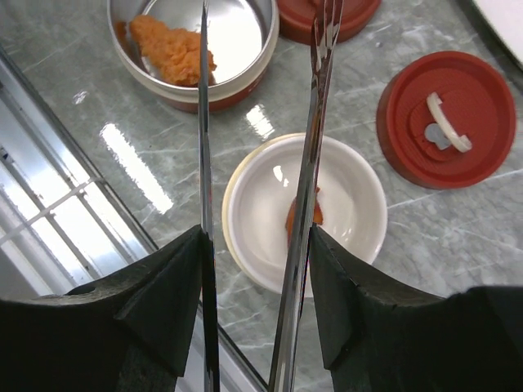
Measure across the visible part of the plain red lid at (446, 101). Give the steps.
True size ≈ 11.3 cm
Opposite edges: (446, 51), (446, 188)
Size in pixels = 188 - 51 = 137 px
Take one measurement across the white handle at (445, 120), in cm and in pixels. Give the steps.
True size ≈ 5.3 cm
Opposite edges: (428, 96), (466, 151)
Size in pixels = √((466 - 428)² + (151 - 96)²) = 67 px
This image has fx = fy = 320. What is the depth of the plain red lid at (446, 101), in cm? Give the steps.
Distance from the camera = focal length · true size / size in pixels = 320 · 11.3 / 137 = 26.4 cm
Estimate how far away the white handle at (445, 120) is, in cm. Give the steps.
Distance from the camera = focal length · true size / size in pixels = 320 · 5.3 / 67 = 25.3 cm
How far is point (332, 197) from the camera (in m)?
0.258
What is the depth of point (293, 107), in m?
0.272
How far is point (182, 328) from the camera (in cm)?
10.9
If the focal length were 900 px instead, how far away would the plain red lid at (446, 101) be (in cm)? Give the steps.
Distance from the camera = focal length · true size / size in pixels = 900 · 11.3 / 137 = 74.2 cm
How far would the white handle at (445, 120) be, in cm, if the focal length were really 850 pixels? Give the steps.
Distance from the camera = focal length · true size / size in pixels = 850 · 5.3 / 67 = 67.2 cm
